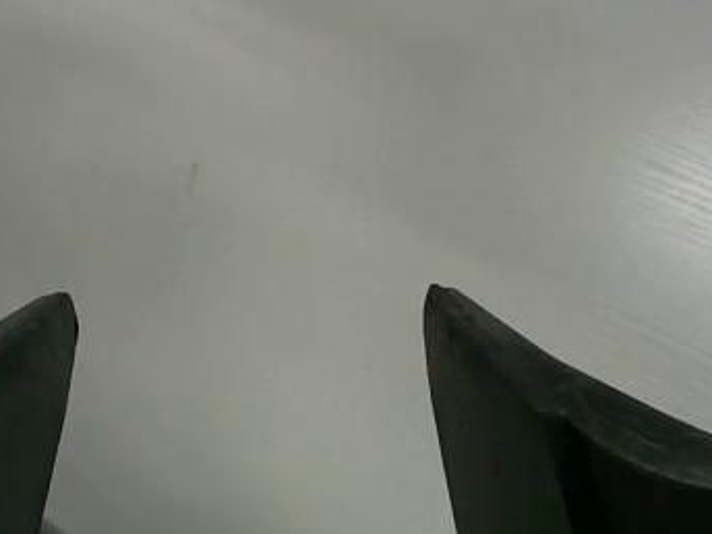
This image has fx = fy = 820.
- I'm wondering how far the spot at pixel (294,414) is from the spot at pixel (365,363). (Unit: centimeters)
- Roughly 4.0 cm.
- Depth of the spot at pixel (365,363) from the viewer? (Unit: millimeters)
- 371 mm, roughly.
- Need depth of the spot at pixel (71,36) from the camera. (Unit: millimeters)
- I'd say 431 mm.
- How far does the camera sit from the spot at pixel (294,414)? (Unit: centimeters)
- Close to 37.5 cm.
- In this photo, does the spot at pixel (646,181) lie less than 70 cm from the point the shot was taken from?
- yes
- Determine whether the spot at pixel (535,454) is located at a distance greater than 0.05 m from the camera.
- yes
